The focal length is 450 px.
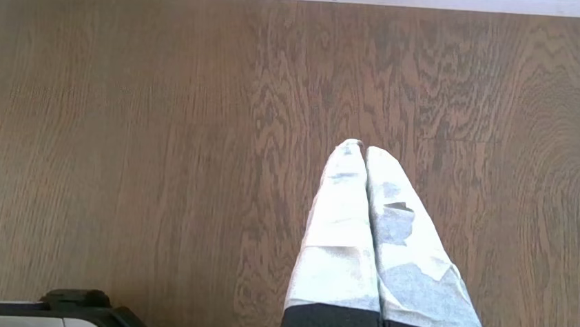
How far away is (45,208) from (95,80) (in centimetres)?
22.0

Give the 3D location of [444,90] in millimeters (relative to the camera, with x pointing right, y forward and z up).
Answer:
(253, 713, 120)

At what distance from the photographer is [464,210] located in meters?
0.674

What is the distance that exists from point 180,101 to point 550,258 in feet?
2.090

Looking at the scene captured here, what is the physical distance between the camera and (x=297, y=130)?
2.353 feet

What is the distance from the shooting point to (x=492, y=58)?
717 mm

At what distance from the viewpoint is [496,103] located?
2.307ft

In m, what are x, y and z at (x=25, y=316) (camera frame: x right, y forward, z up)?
(-0.249, 0.426, -0.144)

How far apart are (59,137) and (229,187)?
0.945ft

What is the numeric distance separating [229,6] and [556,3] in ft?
1.773

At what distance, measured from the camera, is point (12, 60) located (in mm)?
773

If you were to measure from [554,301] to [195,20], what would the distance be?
2.401ft

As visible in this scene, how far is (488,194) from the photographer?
2.222 ft

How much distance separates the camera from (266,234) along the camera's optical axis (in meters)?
0.688

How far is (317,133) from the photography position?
0.714 meters

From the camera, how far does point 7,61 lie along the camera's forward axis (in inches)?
30.42

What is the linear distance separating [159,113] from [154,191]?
0.127 metres

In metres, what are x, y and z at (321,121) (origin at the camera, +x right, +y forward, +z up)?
(0.052, 0.718, 0.067)
